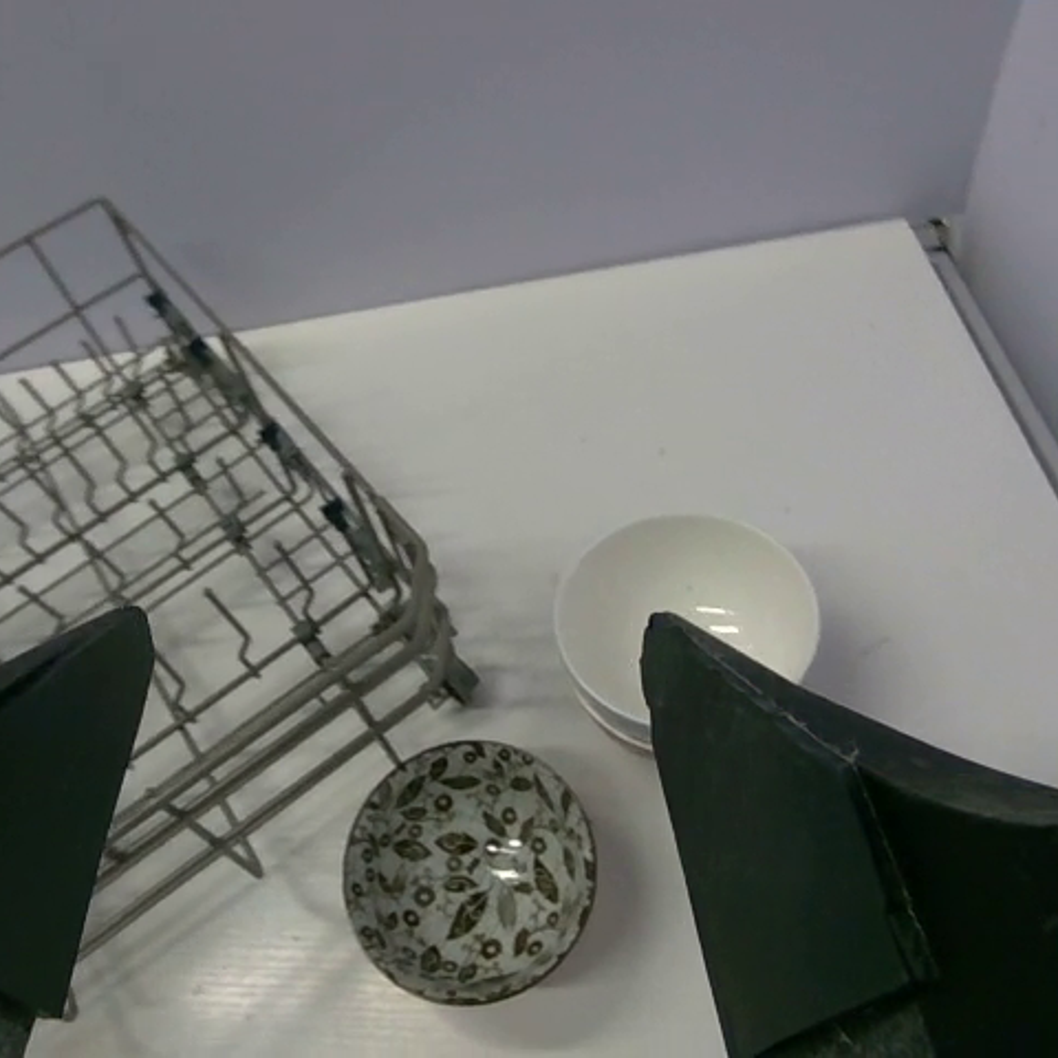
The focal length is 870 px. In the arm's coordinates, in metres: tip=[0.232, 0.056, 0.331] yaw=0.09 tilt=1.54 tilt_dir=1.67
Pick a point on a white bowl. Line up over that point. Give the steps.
White bowl: pixel (715, 571)
Going straight down, the gripper lands at: (588, 984)
Error right in the picture ≈ 0.088 m
Error up in the picture ≈ 0.177 m
Picture right, in the arm's axes = (cos(yaw), sin(yaw)) = (cos(0.09), sin(0.09)) = (0.996, 0.090)
Picture up, in the arm's axes = (-sin(yaw), cos(yaw)) = (-0.090, 0.996)
Move = error right × picture right + error up × picture up = 0.088 × (0.996, 0.090) + 0.177 × (-0.090, 0.996) = (0.072, 0.184) m
New position = tip + move = (0.232, 0.056) + (0.072, 0.184) = (0.304, 0.240) m
Length of the move = √(0.072² + 0.184²) = 0.198 m
Lined up to begin with (within 0.02 m)? 0.198 ≥ 0.02, so no
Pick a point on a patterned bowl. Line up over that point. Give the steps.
Patterned bowl: pixel (470, 854)
Going straight down, the gripper lands at: (588, 984)
Error right in the picture ≈ -0.052 m
Error up in the picture ≈ 0.060 m
Picture right, in the arm's axes = (cos(yaw), sin(yaw)) = (cos(0.09), sin(0.09)) = (0.996, 0.090)
Picture up, in the arm's axes = (-sin(yaw), cos(yaw)) = (-0.090, 0.996)
Move = error right × picture right + error up × picture up = -0.052 × (0.996, 0.090) + 0.060 × (-0.090, 0.996) = (-0.057, 0.055) m
New position = tip + move = (0.232, 0.056) + (-0.057, 0.055) = (0.175, 0.111) m
Length of the move = √((-0.057)² + 0.055²) = 0.079 m
Lined up to begin with (within 0.02 m)? 0.079 ≥ 0.02, so no
